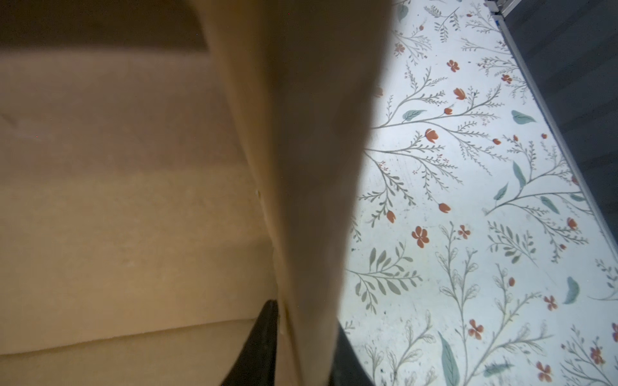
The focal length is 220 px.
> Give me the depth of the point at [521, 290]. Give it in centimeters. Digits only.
19.5
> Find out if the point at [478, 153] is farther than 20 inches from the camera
no
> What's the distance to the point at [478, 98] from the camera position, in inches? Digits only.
10.2
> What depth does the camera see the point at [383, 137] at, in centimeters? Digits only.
22.3
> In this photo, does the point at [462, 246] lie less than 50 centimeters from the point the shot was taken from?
yes
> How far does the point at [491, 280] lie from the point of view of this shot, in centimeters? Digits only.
19.4
